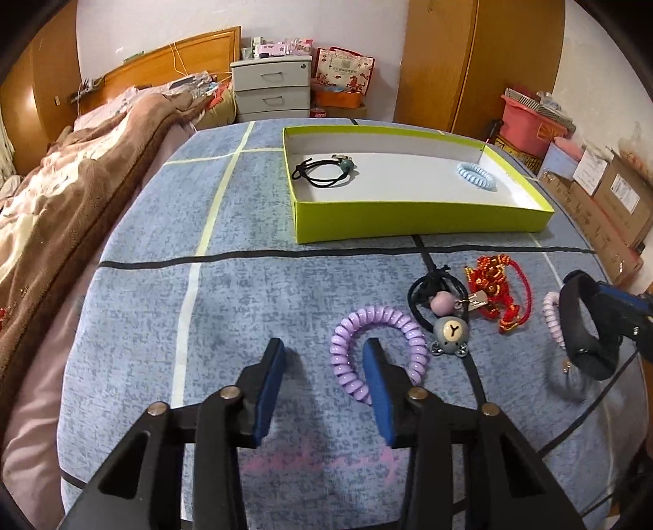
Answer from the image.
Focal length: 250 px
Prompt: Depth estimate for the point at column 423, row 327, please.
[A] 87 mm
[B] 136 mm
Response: B

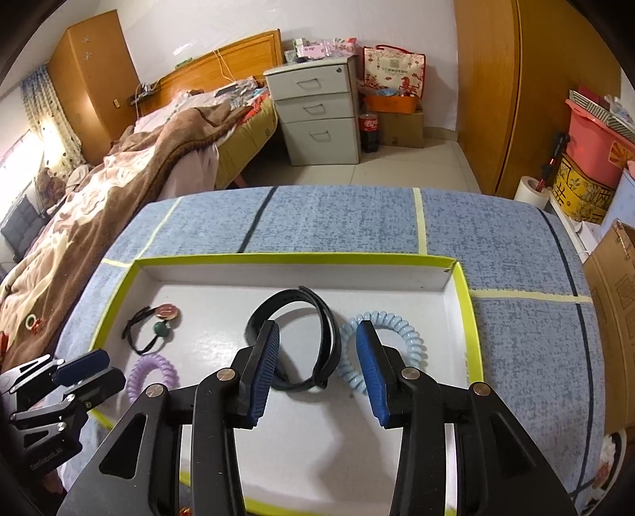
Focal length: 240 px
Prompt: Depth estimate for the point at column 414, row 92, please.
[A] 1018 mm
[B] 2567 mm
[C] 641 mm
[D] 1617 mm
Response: A

